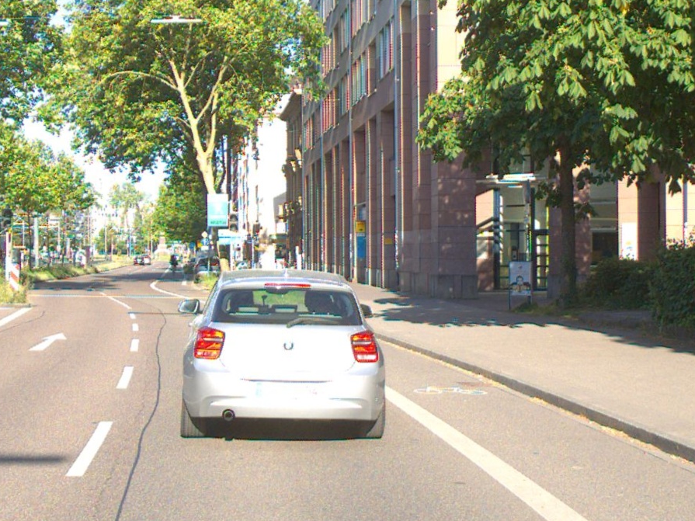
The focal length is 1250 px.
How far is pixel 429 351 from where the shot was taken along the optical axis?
2124cm

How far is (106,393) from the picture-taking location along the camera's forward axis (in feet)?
46.7

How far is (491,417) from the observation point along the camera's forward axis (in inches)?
494

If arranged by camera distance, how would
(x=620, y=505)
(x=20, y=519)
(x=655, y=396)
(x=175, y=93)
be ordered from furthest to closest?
(x=175, y=93) > (x=655, y=396) > (x=620, y=505) > (x=20, y=519)

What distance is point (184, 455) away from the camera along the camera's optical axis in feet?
32.5

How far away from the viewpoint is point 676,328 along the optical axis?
2089 centimetres

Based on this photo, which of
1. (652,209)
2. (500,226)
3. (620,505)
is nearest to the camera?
(620,505)

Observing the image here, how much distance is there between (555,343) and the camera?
20630 millimetres

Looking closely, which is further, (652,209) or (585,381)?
(652,209)

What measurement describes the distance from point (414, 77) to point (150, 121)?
3146cm

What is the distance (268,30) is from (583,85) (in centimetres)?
4187

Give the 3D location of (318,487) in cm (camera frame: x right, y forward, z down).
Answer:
(-21, 928, 160)

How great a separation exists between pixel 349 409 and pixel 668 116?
1250 cm

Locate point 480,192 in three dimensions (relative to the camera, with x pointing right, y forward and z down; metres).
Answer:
(5.15, 48.65, -2.50)

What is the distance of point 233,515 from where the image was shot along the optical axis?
757 cm

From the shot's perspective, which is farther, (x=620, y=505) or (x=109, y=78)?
(x=109, y=78)

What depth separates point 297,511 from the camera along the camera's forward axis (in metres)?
7.88

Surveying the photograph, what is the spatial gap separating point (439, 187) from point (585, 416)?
2852 centimetres

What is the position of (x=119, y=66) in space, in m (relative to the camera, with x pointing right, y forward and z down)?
(-11.82, 64.69, -9.58)

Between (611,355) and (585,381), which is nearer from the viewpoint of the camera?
(585,381)

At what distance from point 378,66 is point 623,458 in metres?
45.6

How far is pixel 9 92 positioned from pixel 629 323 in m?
26.6

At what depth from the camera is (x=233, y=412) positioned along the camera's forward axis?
9883 millimetres
